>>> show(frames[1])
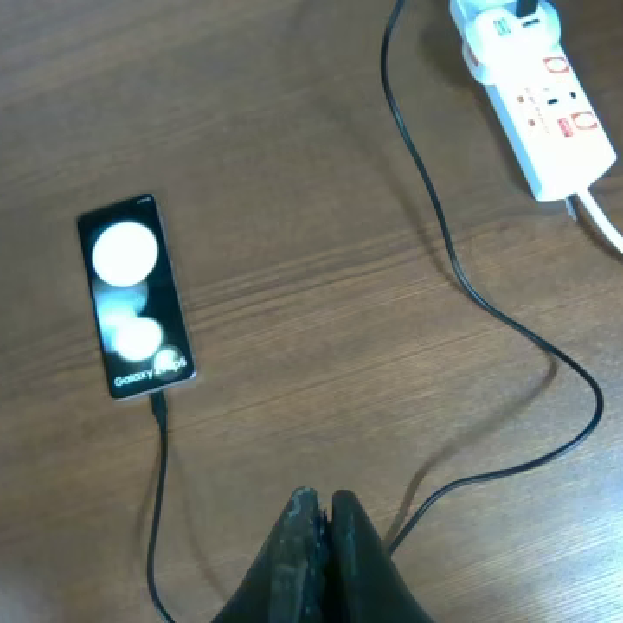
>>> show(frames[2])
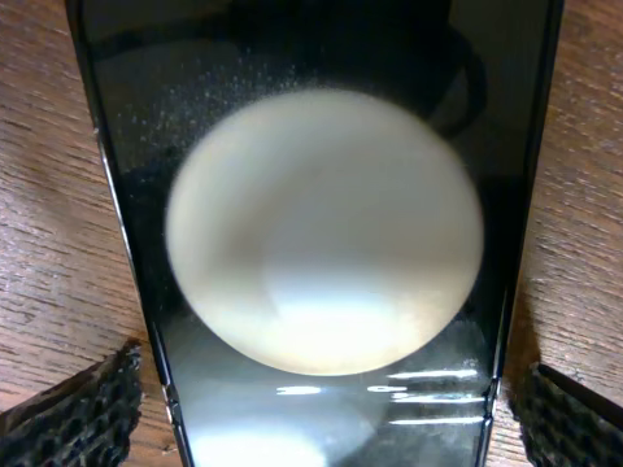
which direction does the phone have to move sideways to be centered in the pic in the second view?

Right.

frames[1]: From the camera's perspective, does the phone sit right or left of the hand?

Left.

